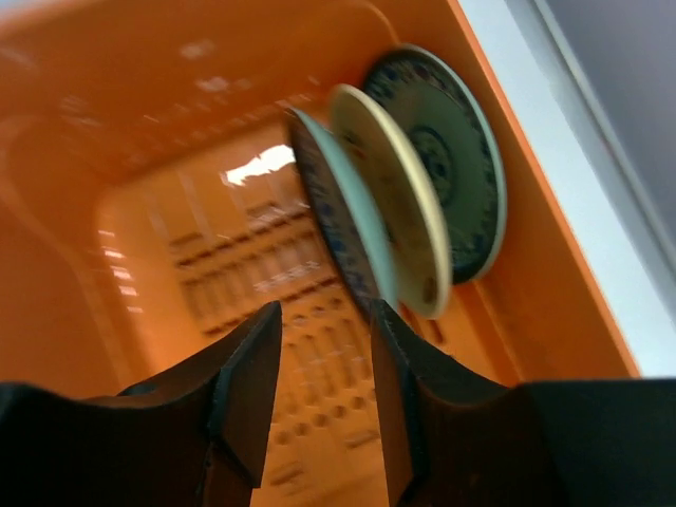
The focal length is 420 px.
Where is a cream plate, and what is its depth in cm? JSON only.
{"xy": [353, 131], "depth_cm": 26.5}
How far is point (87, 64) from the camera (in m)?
0.219
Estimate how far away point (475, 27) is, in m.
0.381
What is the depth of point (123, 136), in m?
0.284
